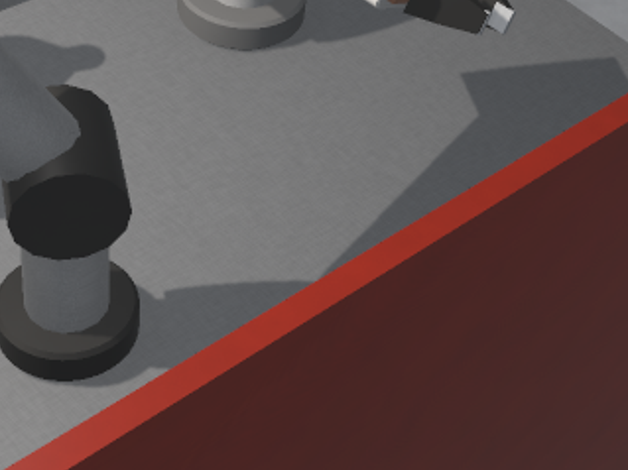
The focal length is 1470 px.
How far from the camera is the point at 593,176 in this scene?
40.58 inches

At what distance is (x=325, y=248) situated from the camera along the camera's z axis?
1323 mm

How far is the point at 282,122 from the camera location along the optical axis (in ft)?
4.70

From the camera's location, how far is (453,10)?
1.08 metres

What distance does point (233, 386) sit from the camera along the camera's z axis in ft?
2.79

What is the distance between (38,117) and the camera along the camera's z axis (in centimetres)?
103.0

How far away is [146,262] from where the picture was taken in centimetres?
129.2
